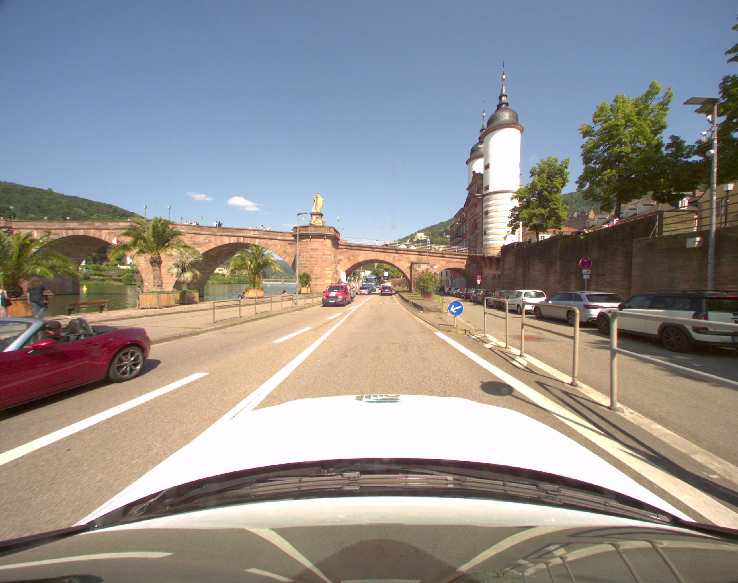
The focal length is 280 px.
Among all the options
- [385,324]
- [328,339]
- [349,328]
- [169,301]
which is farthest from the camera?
[169,301]

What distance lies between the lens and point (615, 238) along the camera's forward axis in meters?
13.5

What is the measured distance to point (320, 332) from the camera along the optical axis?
32.9 feet

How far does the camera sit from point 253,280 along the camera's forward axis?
2731cm

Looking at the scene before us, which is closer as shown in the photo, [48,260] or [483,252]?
[48,260]

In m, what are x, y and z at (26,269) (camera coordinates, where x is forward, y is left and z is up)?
(13.10, 16.47, 0.94)

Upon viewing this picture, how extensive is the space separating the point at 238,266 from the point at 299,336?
20.9 m

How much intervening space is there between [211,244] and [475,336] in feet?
155

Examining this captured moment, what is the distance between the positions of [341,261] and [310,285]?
23.9 feet

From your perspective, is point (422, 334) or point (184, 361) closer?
point (184, 361)

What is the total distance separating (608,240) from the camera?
45.7ft

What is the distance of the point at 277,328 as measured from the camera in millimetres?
10976

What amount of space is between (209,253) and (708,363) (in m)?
53.7

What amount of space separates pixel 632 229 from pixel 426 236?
2169 centimetres

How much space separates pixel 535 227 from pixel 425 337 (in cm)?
2167

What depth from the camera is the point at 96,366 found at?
170 inches

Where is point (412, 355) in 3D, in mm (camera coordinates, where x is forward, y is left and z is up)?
(6460, -895, -1505)

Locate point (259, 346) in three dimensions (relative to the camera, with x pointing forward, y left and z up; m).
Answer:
(7.60, 3.16, -1.53)

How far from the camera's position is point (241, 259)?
25847 mm

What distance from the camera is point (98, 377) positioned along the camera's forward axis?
441 cm

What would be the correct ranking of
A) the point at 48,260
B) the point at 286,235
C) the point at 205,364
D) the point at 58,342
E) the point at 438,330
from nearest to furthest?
the point at 58,342
the point at 205,364
the point at 438,330
the point at 48,260
the point at 286,235

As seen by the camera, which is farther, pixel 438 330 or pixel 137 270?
pixel 137 270

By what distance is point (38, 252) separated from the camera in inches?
547
